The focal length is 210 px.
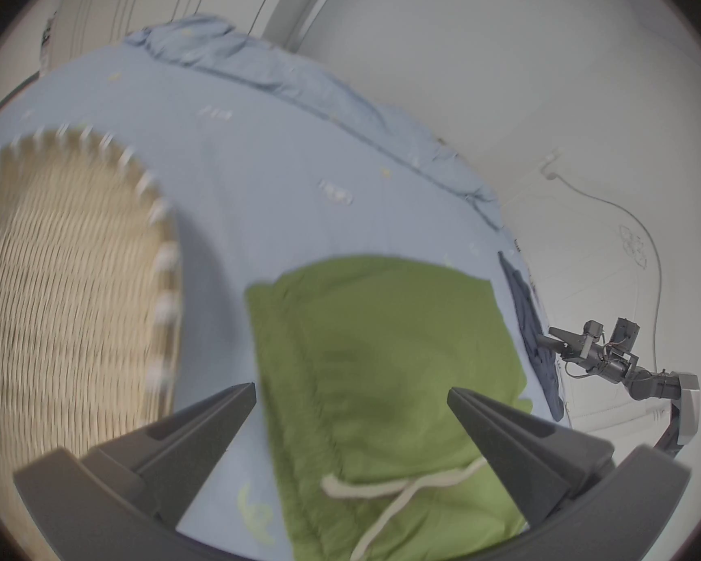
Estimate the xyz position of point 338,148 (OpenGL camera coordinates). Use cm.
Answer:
(-2.2, 24.2, -34.9)

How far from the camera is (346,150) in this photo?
1.182 feet

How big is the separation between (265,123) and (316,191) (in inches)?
6.46

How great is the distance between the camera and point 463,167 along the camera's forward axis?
2.194 ft

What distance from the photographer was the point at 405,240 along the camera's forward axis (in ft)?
1.032

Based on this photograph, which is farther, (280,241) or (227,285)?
(280,241)

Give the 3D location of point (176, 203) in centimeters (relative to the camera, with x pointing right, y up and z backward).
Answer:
(-15.4, 6.9, -14.7)

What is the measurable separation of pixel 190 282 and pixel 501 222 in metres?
1.050

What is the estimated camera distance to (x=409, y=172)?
0.493m

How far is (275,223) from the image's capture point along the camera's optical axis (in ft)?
0.650

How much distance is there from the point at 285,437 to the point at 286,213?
0.660ft

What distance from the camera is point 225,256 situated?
15.5 cm

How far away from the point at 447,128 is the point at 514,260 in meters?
1.125

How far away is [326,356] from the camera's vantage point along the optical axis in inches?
6.10

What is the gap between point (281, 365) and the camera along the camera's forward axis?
5.32 inches

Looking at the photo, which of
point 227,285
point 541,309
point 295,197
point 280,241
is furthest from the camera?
point 541,309

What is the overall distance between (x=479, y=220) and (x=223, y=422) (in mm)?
867

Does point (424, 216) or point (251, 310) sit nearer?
point (251, 310)

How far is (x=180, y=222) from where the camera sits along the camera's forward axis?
14.4 cm

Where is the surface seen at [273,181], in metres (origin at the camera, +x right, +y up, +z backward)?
(-0.090, 0.115, -0.223)

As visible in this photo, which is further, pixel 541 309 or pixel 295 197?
pixel 541 309

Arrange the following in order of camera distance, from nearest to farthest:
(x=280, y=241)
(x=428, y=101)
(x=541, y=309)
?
(x=280, y=241)
(x=541, y=309)
(x=428, y=101)

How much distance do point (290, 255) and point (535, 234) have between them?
127.9 cm
